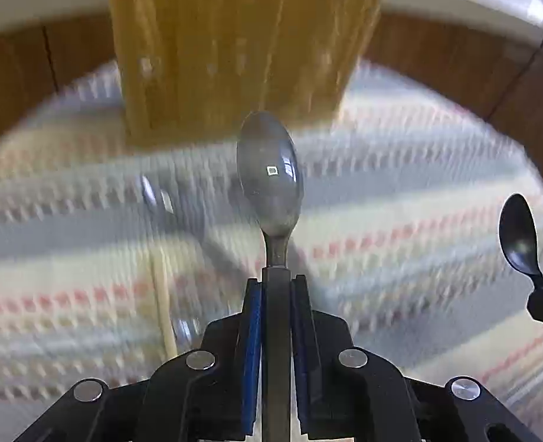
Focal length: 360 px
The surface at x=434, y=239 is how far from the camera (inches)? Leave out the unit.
10.6
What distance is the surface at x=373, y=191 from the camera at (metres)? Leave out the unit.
0.282
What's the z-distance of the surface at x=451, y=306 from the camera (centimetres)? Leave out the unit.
23.9
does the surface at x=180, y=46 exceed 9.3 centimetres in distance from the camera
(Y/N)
Y.
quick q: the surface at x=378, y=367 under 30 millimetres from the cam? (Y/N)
N.
